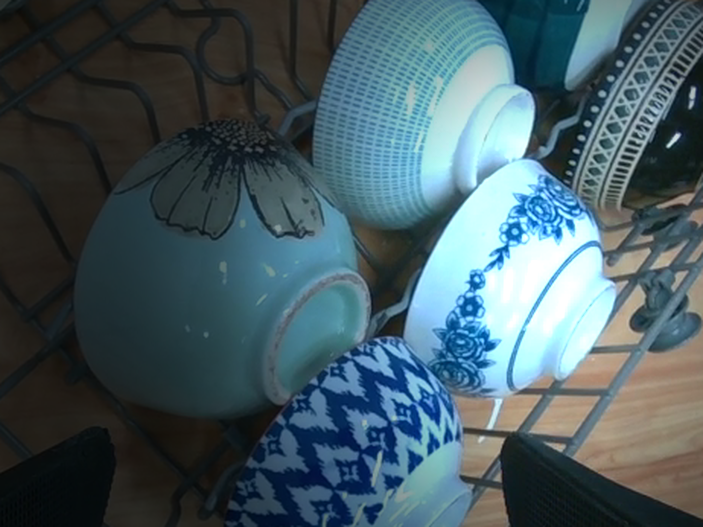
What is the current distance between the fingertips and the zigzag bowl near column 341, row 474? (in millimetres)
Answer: 74 millimetres
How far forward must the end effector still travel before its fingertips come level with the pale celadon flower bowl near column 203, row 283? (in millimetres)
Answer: 67 millimetres
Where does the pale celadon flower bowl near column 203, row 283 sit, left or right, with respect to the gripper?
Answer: left
